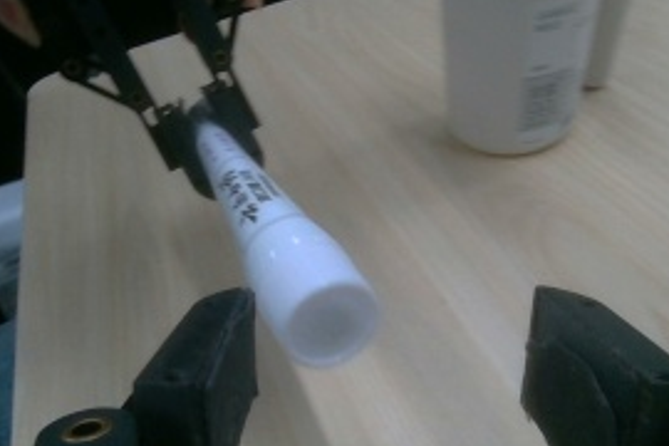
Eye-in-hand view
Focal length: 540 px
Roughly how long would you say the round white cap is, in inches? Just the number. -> 1.6
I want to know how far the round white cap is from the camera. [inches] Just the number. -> 4.9
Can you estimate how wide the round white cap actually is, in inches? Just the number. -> 1.0
